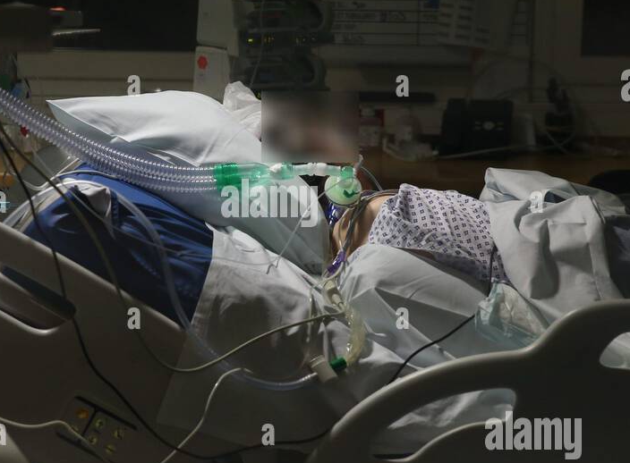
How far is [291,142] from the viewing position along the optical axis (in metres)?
1.78

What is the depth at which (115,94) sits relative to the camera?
2.22 meters

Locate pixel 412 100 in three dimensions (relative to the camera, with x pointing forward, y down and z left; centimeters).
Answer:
(242, -29, -22)

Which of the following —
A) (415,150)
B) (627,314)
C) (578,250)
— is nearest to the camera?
(627,314)

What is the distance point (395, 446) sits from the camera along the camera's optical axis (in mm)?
1262

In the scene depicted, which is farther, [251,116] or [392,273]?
[251,116]

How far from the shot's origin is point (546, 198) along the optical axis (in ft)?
5.14

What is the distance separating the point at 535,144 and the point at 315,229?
97 centimetres

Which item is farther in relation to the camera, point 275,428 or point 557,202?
point 557,202

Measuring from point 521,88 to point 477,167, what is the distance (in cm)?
27

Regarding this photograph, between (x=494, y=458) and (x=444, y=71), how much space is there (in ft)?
4.50

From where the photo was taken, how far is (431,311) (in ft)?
4.41

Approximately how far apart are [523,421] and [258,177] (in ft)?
1.78

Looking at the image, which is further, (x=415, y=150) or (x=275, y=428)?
(x=415, y=150)

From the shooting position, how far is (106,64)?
91.3 inches

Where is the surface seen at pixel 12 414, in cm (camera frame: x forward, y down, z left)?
(125, 21, 35)

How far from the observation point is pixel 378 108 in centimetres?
239

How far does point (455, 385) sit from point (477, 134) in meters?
1.26

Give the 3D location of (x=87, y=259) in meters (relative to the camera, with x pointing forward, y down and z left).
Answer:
(1.26, 0.03, 0.27)

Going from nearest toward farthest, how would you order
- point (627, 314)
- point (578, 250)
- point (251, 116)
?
point (627, 314), point (578, 250), point (251, 116)

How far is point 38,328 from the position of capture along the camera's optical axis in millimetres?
1290

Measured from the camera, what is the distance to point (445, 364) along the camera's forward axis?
1174mm

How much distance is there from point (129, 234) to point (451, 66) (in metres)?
1.34
